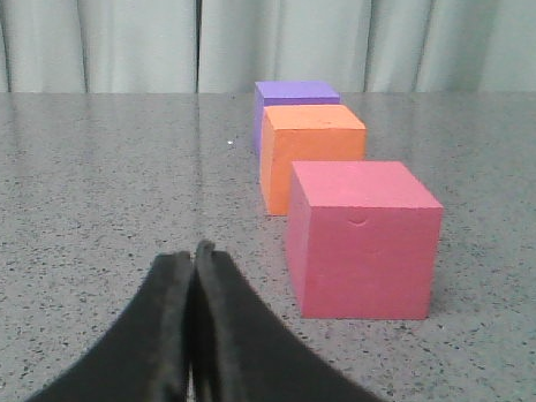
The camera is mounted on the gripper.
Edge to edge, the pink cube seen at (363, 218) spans 3.1 inches.
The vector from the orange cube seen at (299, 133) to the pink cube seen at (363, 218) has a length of 4.6 inches.
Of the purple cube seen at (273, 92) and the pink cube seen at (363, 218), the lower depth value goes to the pink cube.
